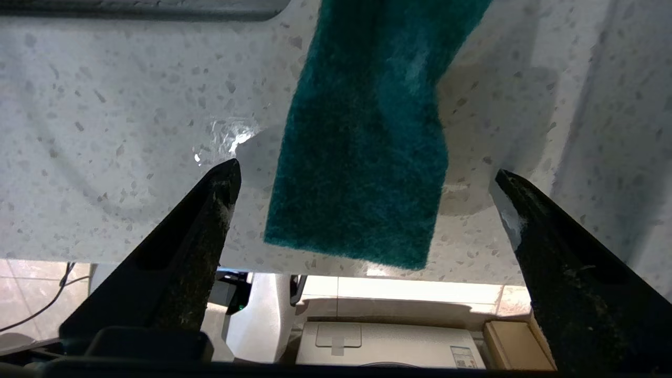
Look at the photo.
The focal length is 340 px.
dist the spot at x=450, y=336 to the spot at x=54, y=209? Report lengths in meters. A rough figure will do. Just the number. 1.28
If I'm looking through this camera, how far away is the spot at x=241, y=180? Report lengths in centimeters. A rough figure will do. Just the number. 13
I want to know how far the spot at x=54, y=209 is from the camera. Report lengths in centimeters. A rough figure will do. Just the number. 15
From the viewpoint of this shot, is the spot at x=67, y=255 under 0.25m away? yes
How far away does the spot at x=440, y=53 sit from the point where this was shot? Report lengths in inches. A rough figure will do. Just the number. 4
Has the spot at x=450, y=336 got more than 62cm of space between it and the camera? yes
